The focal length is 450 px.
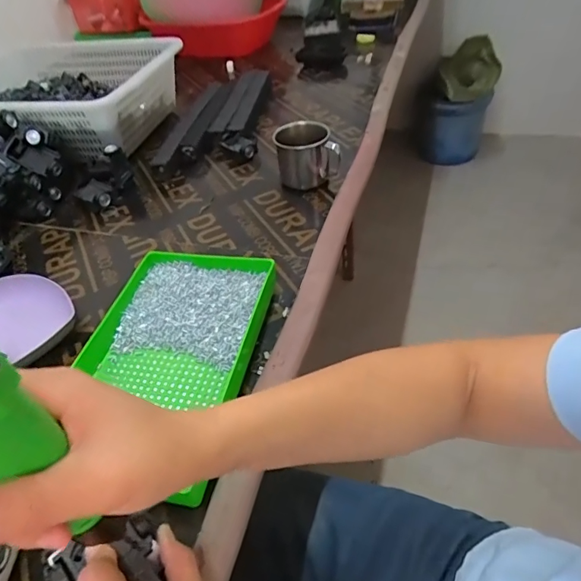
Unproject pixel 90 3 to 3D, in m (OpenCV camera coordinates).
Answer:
(-0.560, -0.805, 1.255)

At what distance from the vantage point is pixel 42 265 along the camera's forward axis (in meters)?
0.576

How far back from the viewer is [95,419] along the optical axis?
0.199m

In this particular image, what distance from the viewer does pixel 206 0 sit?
3.474 feet

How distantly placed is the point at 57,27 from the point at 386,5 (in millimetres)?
882

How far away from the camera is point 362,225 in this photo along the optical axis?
171.6 centimetres

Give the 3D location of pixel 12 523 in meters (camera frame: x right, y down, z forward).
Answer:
(-0.101, 0.084, 0.162)

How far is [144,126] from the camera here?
0.802 metres

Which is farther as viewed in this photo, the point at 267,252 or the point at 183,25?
the point at 183,25

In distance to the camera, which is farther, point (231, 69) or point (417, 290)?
point (417, 290)

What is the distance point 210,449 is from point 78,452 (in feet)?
0.212

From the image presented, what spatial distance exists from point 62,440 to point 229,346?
22.8 cm

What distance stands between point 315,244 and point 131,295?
0.219m

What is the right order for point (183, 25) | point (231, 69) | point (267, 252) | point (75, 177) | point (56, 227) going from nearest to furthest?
point (267, 252) → point (56, 227) → point (75, 177) → point (231, 69) → point (183, 25)

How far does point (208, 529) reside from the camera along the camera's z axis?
31.2 cm

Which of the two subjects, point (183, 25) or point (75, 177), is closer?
point (75, 177)

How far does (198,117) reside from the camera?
2.549 ft

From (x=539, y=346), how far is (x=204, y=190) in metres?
0.494

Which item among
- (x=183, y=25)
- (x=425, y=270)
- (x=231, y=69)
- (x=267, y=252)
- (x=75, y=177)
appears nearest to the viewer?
(x=267, y=252)

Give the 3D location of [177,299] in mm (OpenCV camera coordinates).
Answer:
(-116, 9, 458)

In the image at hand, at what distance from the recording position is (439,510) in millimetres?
515

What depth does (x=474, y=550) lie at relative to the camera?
0.427m

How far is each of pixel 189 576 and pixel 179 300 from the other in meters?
0.249
